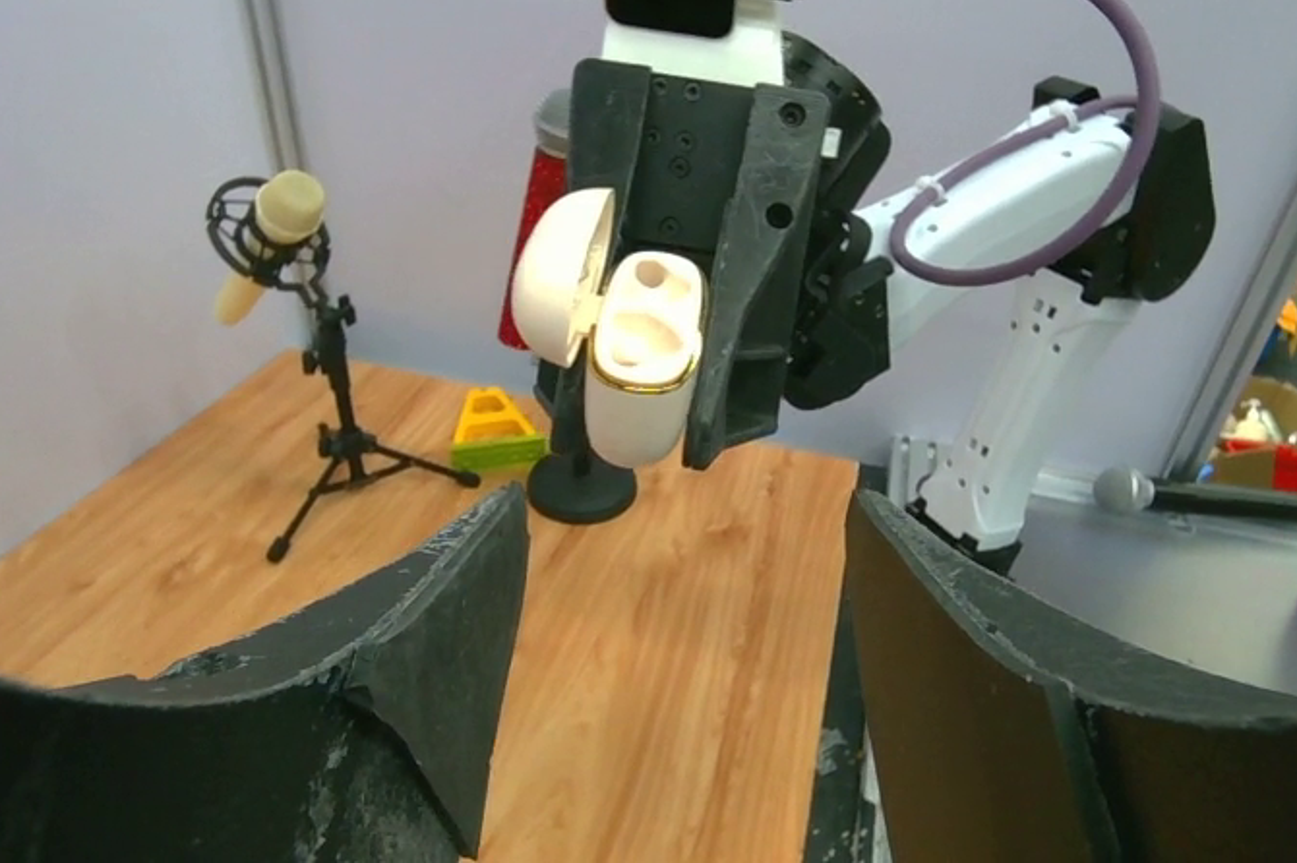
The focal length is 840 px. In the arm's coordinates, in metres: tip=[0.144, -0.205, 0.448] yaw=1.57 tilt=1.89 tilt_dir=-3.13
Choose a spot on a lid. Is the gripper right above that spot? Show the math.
Lid: at (560, 267)
Going straight down, the gripper lands: below the image
Offset right in the image ~ -0.026 m
Offset up in the image ~ 0.035 m
Image right, in the arm's axes = (cos(yaw), sin(yaw)) = (cos(1.57), sin(1.57)) = (0.001, 1.000)
Image up, in the arm's axes = (-sin(yaw), cos(yaw)) = (-1.000, 0.001)
Move = offset right * image right + offset up * image up = -0.026 * (0.001, 1.000) + 0.035 * (-1.000, 0.001) = (-0.035, -0.026) m
New position = tip + move = (0.144, -0.205) + (-0.035, -0.026) = (0.109, -0.231) m
Distance to move = sqrt((-0.035)**2 + (-0.026)**2) = 0.044 m
Lined up (within 0.02 m)? 0.044 >= 0.02, so no
